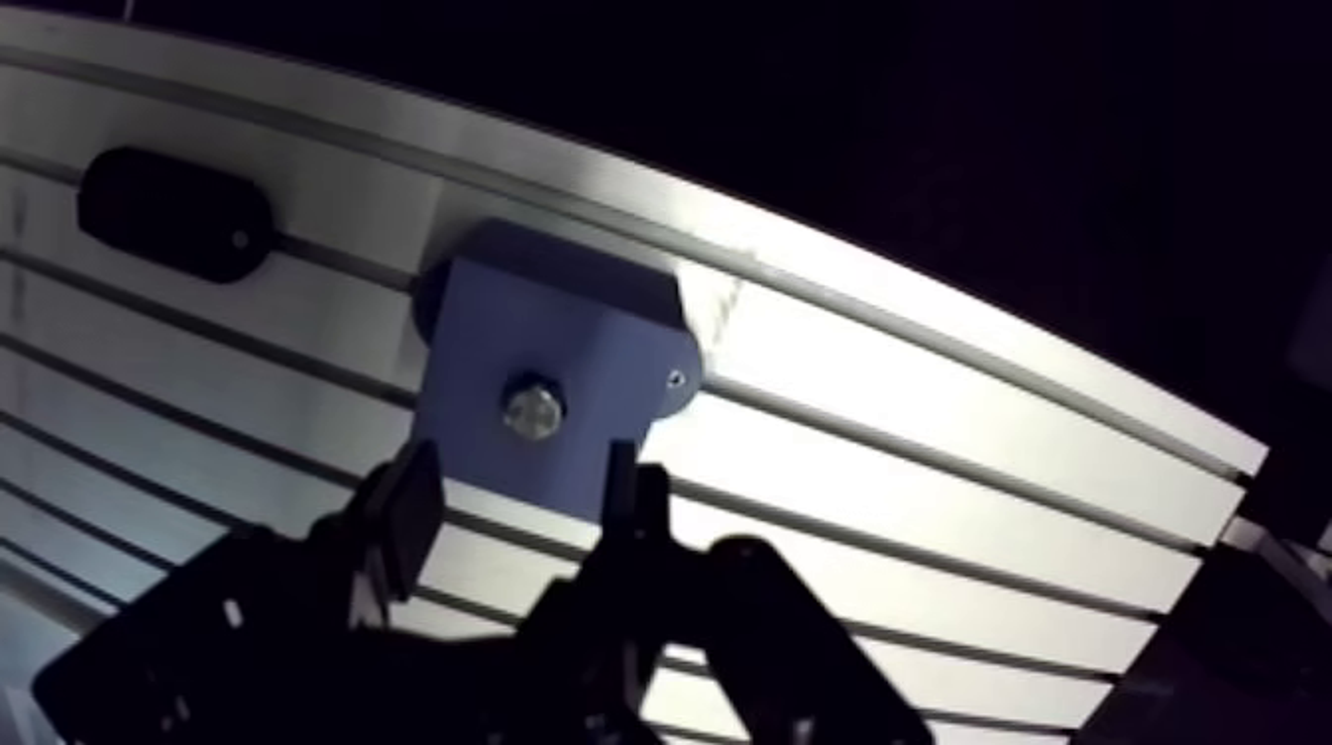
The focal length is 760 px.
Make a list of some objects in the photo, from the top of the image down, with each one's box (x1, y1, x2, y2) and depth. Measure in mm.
1. black plastic part: [77, 149, 278, 283]; 266 mm
2. blue box: [414, 222, 702, 521]; 225 mm

